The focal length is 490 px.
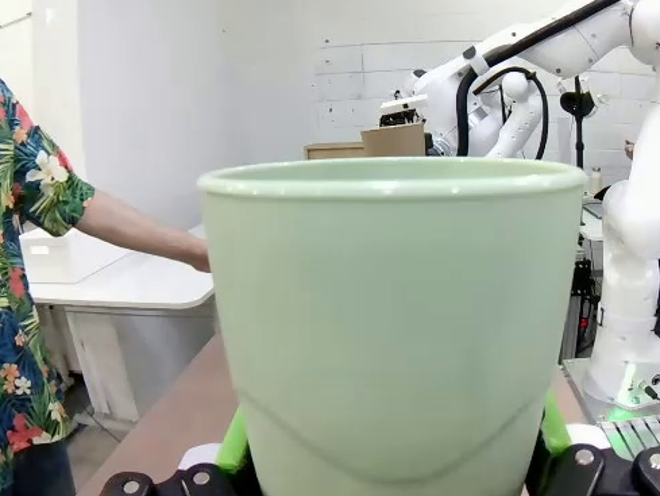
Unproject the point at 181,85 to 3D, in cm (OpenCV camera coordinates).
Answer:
(-87.6, -94.9, 268.8)

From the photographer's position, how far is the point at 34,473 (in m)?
0.696

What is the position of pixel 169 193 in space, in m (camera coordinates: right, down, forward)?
(-0.869, -0.291, 2.547)

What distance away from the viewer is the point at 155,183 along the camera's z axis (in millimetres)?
2408

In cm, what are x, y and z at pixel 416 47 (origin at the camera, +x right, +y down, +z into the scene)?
(64.2, -150.4, 344.4)

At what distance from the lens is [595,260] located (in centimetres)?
195.1

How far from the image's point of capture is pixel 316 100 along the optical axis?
140.96 inches

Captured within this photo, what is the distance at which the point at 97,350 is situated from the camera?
2058 mm

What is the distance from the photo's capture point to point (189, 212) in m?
2.763

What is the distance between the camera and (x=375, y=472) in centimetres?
7.5

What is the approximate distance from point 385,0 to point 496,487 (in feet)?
12.493

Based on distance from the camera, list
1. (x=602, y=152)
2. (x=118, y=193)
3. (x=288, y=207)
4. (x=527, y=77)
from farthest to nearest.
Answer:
(x=602, y=152), (x=118, y=193), (x=527, y=77), (x=288, y=207)

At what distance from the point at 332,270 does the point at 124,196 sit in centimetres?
228.8

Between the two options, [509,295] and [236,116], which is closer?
[509,295]

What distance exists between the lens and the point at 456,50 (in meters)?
3.425

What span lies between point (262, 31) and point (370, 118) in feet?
3.487

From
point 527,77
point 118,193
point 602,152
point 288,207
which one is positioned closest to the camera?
point 288,207

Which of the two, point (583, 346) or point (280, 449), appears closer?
point (280, 449)

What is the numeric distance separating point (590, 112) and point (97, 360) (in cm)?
252.1

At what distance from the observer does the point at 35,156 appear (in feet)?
2.310

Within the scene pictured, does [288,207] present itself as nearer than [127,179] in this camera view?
Yes
